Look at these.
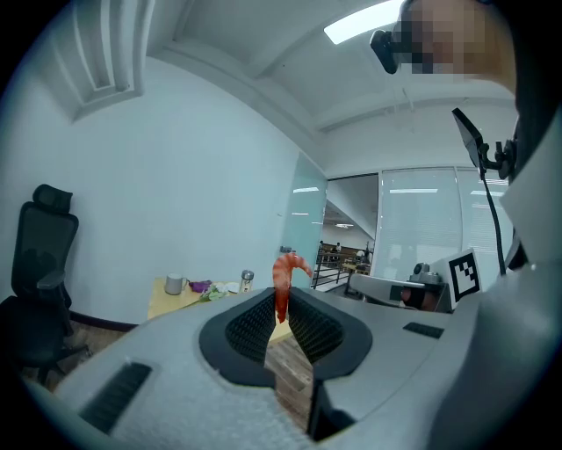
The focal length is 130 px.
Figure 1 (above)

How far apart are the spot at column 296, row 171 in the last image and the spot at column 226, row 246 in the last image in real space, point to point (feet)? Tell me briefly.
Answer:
Approximately 4.2 feet.
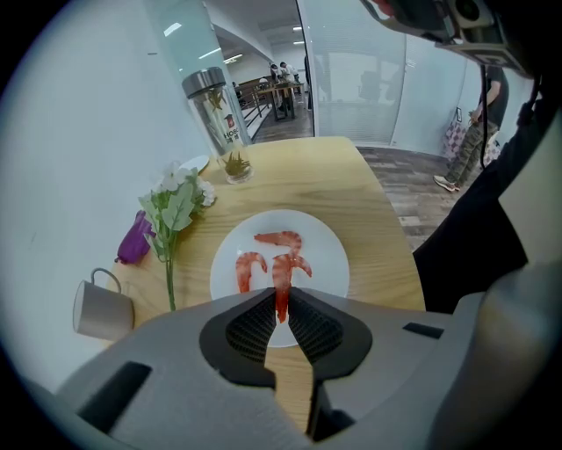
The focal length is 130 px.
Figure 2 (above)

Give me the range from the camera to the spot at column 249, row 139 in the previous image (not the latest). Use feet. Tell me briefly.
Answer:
4.2 feet from the camera.
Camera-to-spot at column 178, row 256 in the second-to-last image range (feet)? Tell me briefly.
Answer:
3.0 feet.
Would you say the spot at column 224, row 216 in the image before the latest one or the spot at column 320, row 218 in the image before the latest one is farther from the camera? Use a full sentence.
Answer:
The farther one is the spot at column 320, row 218 in the image before the latest one.
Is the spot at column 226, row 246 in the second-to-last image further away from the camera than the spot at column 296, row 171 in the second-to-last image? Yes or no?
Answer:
no
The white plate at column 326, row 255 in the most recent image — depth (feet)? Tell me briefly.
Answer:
I'd say 0.4 feet.
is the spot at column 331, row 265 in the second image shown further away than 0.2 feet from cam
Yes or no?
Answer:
yes
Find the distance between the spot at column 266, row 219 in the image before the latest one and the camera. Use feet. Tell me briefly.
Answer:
4.9 feet from the camera.
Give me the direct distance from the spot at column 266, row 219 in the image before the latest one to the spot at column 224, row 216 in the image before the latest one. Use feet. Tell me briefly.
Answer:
roughly 1.6 feet
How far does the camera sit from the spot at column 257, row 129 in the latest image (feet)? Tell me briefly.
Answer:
7.8 feet from the camera.
